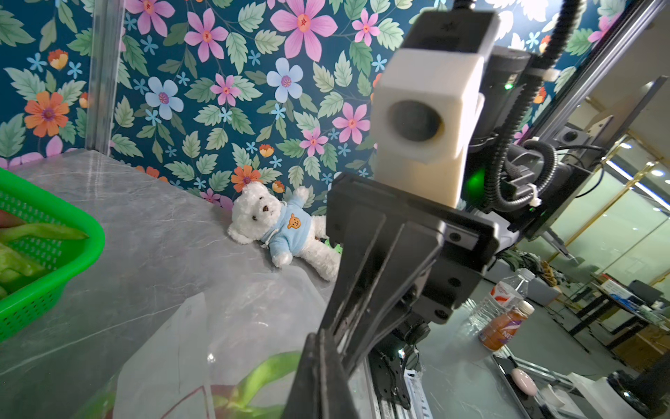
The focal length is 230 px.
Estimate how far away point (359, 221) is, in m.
0.13
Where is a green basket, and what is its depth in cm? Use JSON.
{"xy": [50, 210], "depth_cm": 29.2}
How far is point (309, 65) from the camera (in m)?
0.56
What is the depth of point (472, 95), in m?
0.07
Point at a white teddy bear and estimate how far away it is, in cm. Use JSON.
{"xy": [268, 220], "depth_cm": 54.5}
